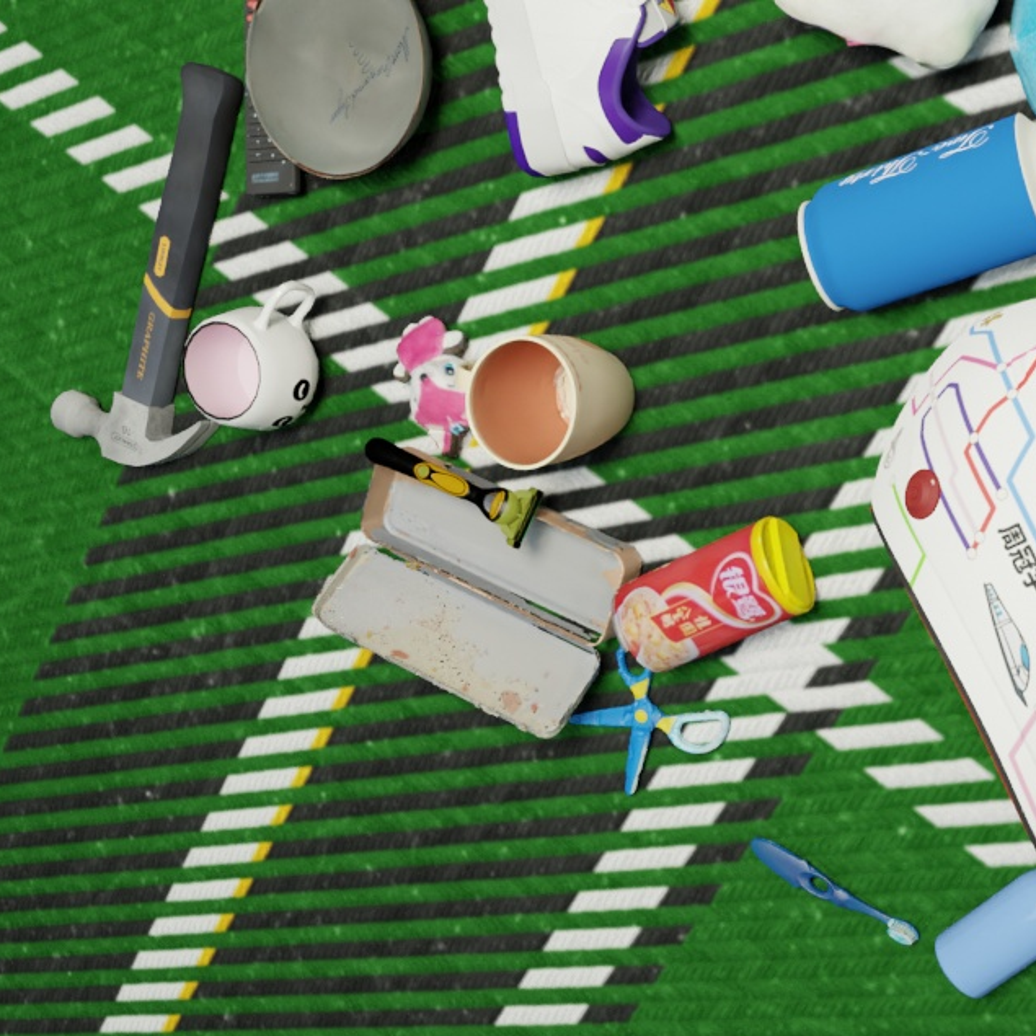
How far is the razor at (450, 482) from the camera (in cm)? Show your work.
Edge pixels: (367, 440), (531, 523)
Actual size parallel to the image plane ≈ 12.9 cm
Size in pixels = √((531 − 367)² + (523 − 440)²) = 184 px
Focal length ≈ 1500 px
Distance = focal length × actual size ÷ size in pixels = 1500 × 12.9 ÷ 184 = 105.2 cm
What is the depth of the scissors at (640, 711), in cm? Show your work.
Edge pixels: (615, 654), (729, 730)
Actual size parallel to the image plane ≈ 9.8 cm
Size in pixels = √((729 − 615)² + (730 − 654)²) = 137 px
Distance = focal length × actual size ÷ size in pixels = 1500 × 9.8 ÷ 137 = 107.3 cm
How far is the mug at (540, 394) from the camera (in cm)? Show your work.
Edge pixels: (466, 402), (634, 402)
Actual size parallel to the image plane ≈ 11.2 cm
Size in pixels = 634 − 466 = 168 px
Distance = focal length × actual size ÷ size in pixels = 1500 × 11.2 ÷ 168 = 100.0 cm
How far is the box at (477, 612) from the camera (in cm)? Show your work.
Edge pixels: (350, 548), (601, 662)
Actual size parallel to the image plane ≈ 19.7 cm
Size in pixels = √((601 − 350)² + (662 − 548)²) = 276 px
Distance = focal length × actual size ÷ size in pixels = 1500 × 19.7 ÷ 276 = 107.1 cm
